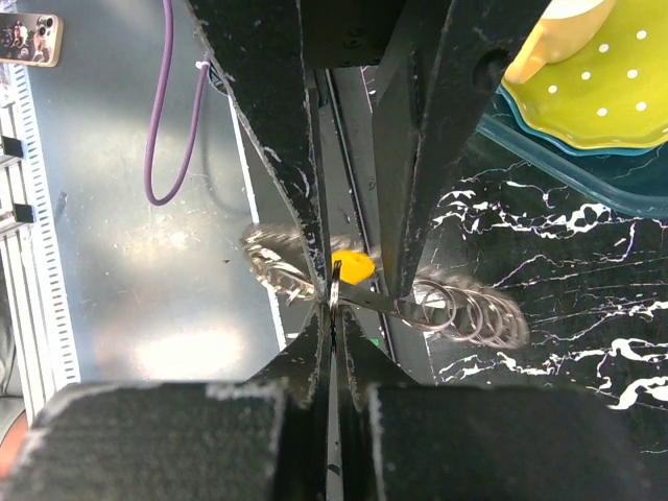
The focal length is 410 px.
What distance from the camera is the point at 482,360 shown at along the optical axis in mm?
419

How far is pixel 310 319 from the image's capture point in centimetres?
12.1

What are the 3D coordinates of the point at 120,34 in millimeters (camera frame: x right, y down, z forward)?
(-307, -311, 571)

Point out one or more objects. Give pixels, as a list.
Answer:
- teal tray (565, 161)

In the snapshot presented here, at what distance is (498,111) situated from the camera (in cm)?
40.5

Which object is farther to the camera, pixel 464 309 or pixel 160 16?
pixel 160 16

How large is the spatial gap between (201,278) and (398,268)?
445mm

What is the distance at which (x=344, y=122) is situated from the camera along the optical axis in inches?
18.48

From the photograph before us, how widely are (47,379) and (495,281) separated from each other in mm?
661

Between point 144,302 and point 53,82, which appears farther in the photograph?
point 53,82

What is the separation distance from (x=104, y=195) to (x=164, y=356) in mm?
245

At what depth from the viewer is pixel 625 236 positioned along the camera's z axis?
0.38 meters

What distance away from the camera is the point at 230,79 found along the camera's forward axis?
0.253 feet

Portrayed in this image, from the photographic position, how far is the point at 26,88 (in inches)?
24.93

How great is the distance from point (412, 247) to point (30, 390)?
0.75 metres

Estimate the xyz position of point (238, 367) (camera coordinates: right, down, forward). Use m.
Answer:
(-0.124, 0.141, 0.510)

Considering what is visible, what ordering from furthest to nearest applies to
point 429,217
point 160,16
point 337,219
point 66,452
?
point 160,16 → point 337,219 → point 429,217 → point 66,452

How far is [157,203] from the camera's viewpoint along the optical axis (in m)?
0.45
